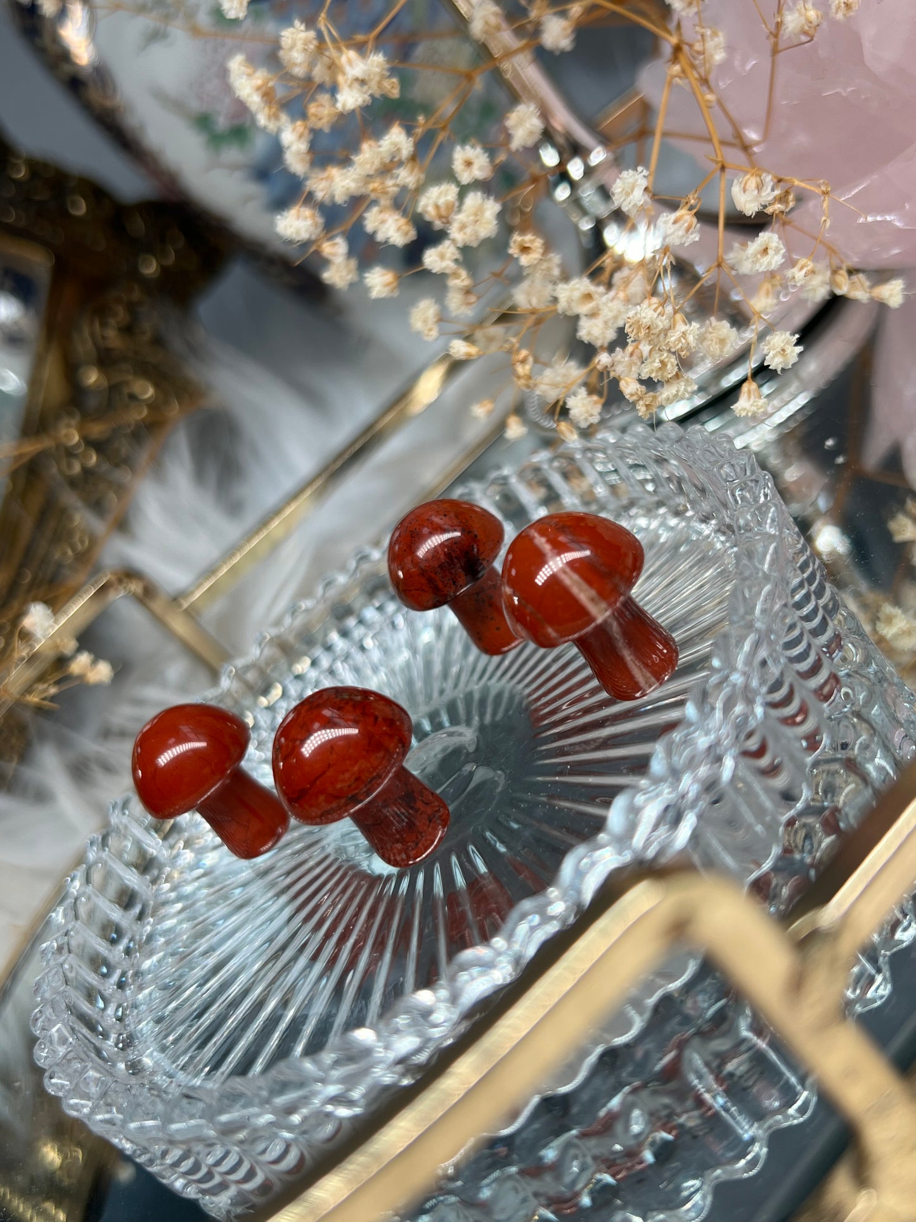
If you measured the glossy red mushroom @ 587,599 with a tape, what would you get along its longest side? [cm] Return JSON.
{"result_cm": 1.9}
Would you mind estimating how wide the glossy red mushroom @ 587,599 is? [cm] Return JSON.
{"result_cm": 1.3}
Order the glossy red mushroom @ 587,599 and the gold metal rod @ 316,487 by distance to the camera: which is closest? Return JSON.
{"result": "glossy red mushroom"}
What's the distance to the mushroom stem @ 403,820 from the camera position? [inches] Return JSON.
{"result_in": 6.2}
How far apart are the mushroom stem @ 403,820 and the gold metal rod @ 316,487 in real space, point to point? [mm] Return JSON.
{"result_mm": 94}
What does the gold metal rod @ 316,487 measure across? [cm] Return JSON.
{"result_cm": 0.3}
